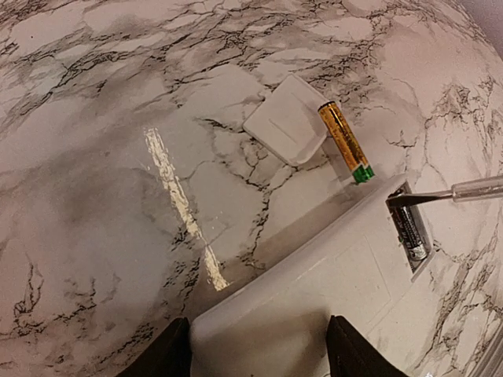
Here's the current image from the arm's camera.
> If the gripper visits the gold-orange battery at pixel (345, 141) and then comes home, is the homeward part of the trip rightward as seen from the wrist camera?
no
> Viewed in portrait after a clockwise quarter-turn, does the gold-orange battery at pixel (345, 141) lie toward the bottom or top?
bottom
